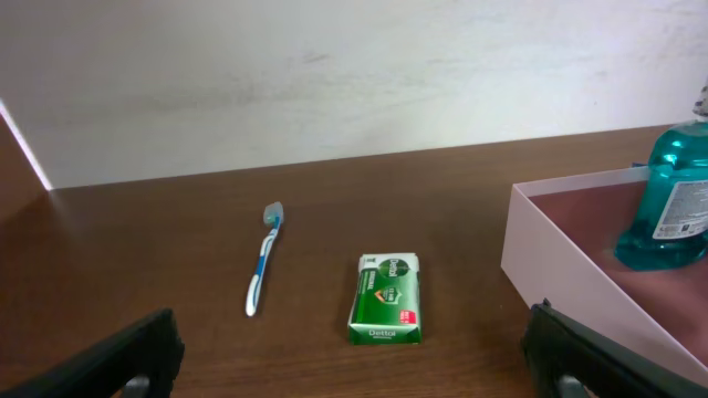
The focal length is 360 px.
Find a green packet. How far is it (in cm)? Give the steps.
Pixel: (384, 316)
Endpoints: (354, 299), (418, 298)
Apparent span = √((418 − 354)² + (299 − 298)²) = 64 px
Real span ≈ 5.3 cm
Distance = focal length × real span ÷ apparent span = 360 × 5.3 ÷ 64 = 29.8 cm
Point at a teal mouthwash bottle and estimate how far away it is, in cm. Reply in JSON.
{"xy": [662, 243], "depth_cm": 30.4}
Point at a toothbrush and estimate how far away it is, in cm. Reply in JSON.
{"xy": [273, 215], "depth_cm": 46.4}
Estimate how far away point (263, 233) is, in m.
0.446
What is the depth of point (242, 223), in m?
0.472
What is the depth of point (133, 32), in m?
0.521
